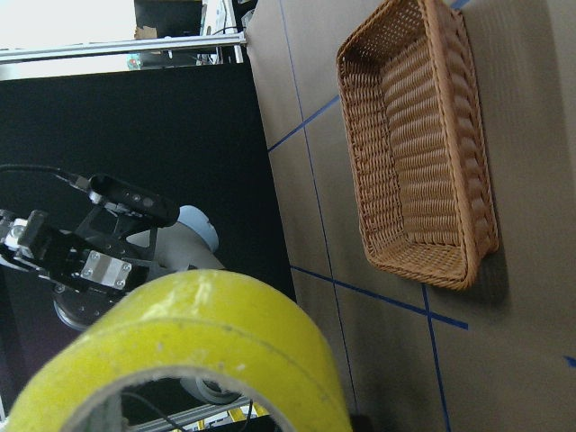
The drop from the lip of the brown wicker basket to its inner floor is 0.06 m.
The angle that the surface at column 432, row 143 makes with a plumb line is 89°.
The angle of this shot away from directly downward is 75°.
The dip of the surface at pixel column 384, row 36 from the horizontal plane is 66°.
